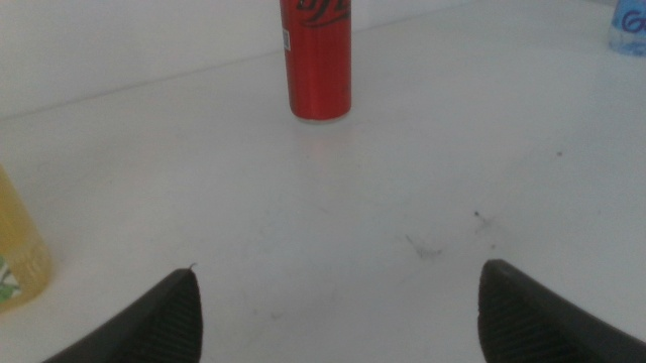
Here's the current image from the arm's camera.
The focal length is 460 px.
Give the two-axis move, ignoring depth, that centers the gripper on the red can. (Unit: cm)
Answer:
0.8 left and 5.0 up
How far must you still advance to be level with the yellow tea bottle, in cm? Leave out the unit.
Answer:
11.8
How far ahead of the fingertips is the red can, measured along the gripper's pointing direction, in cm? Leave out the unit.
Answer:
26.6
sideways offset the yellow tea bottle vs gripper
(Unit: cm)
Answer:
16.6 left
